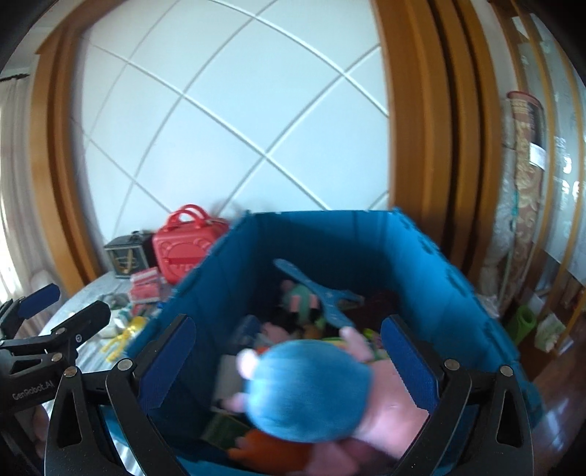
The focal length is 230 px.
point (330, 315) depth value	386 mm
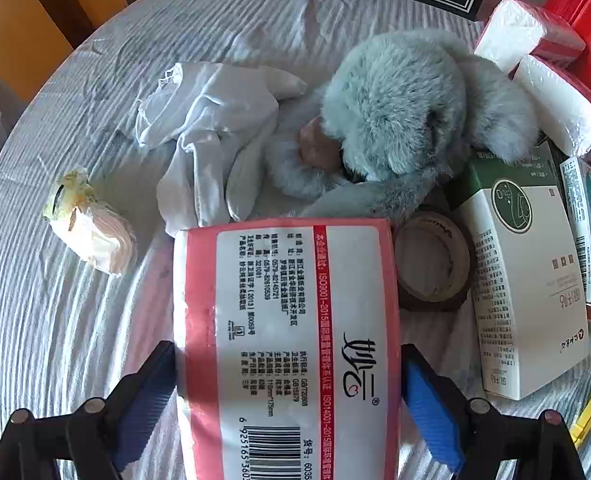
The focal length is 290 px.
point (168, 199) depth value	148 mm
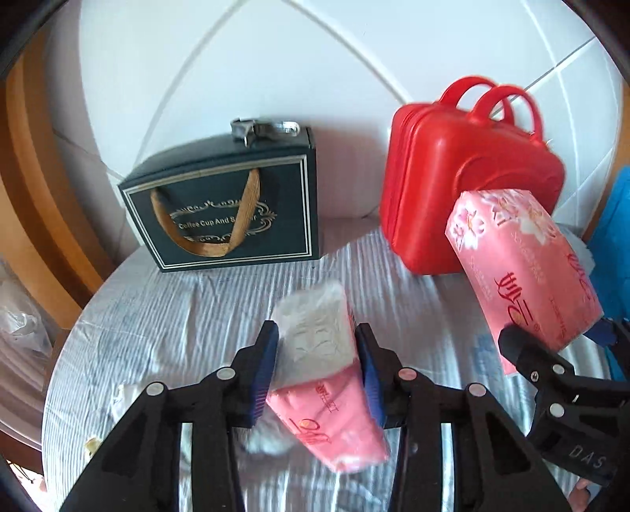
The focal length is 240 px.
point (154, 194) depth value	268 mm
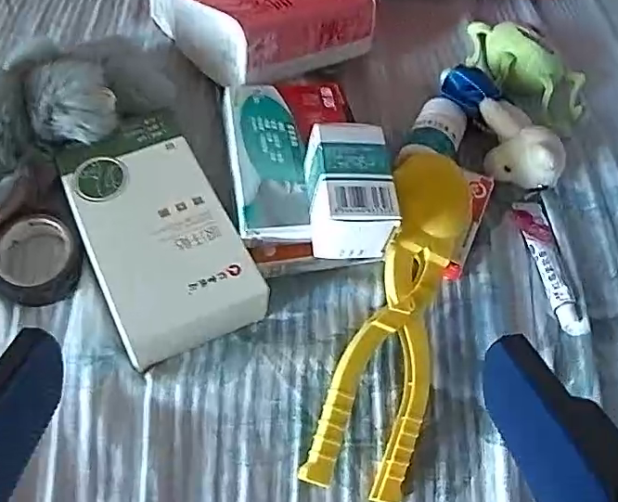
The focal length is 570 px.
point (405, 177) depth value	307 mm
